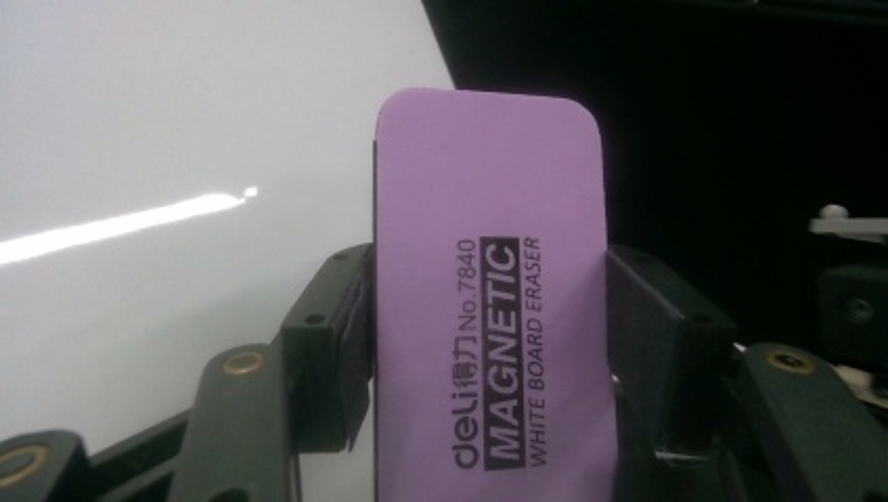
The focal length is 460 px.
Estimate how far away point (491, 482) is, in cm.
8.4
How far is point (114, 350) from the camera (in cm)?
13.4
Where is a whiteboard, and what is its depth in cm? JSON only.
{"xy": [158, 157], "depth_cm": 15.6}
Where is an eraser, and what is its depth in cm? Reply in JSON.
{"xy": [489, 304], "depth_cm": 9.0}
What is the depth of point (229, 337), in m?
0.157
